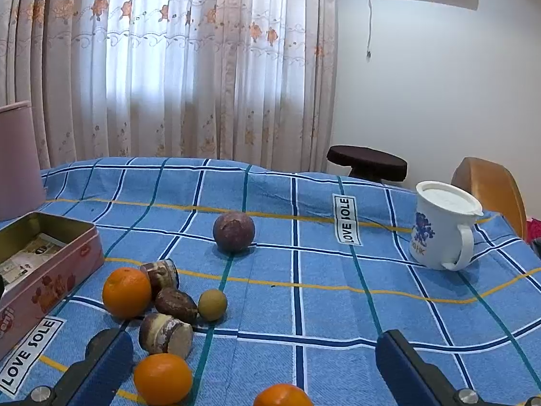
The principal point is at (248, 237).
Query: Hey, could you tell me where the white mug sits relative to the gripper camera? Give me x, y, z in centimeters, with the axes defined as x forward, y left, z up.
Result: 31.0, -23.5, 2.5
